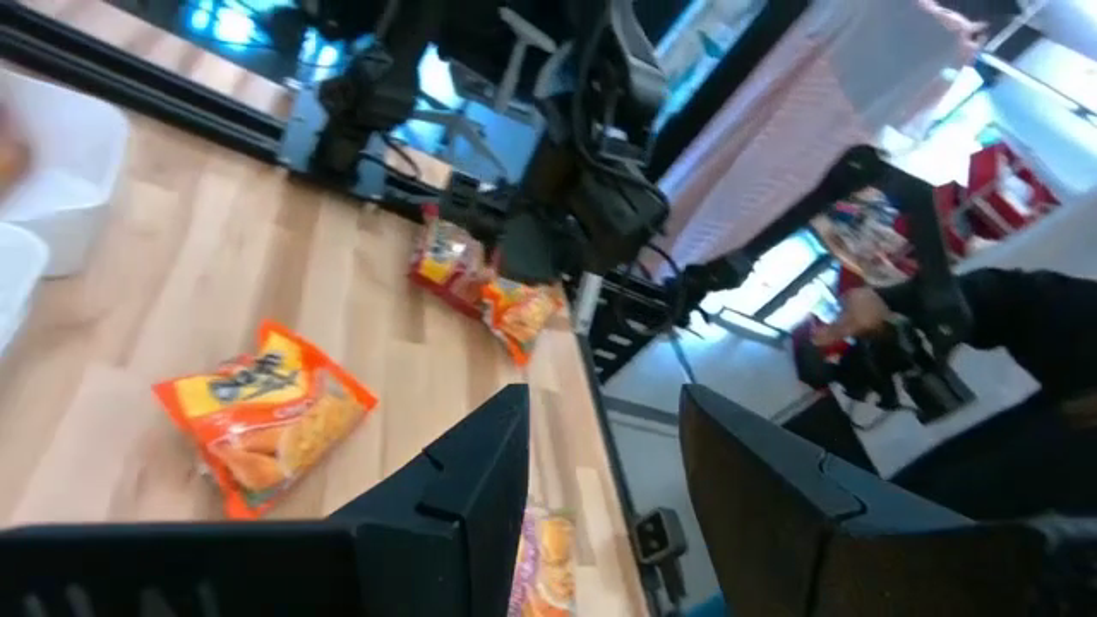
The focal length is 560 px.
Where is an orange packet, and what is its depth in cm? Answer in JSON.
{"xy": [264, 412], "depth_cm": 40.6}
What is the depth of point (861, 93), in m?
1.089
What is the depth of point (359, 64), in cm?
60.1
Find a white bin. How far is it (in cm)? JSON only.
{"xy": [47, 103], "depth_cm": 44.1}
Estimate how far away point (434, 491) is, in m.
0.065
